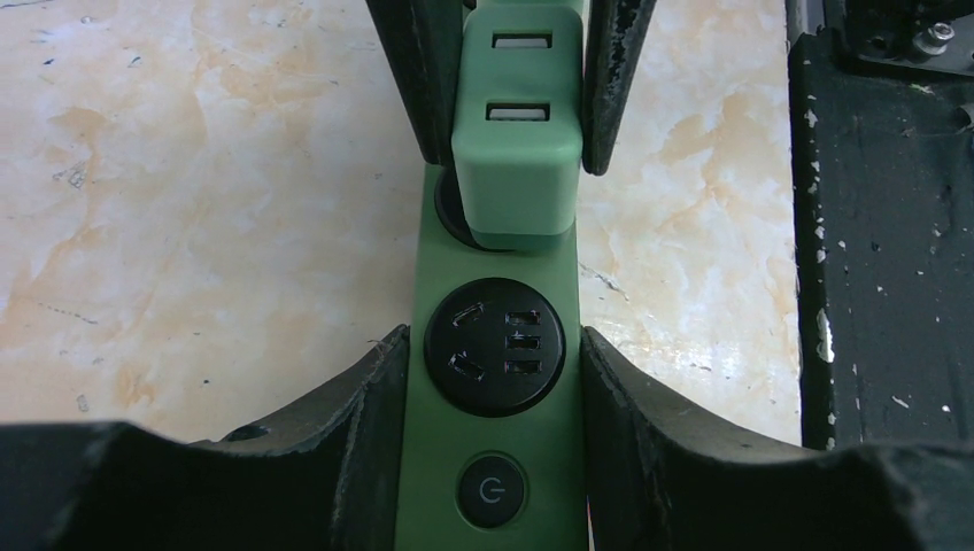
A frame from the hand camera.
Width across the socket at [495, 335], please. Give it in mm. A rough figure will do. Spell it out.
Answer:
thirty-five millimetres
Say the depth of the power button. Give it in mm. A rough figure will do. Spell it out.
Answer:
one hundred fourteen millimetres
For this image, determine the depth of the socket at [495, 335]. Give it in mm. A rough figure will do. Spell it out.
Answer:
one hundred twenty-six millimetres
